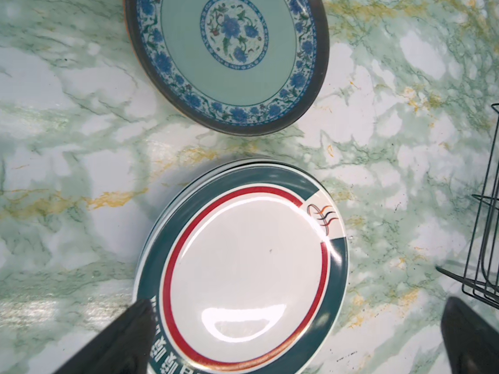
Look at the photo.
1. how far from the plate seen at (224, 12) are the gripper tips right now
7.8 in
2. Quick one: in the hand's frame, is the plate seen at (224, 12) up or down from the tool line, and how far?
up by 2.9 in
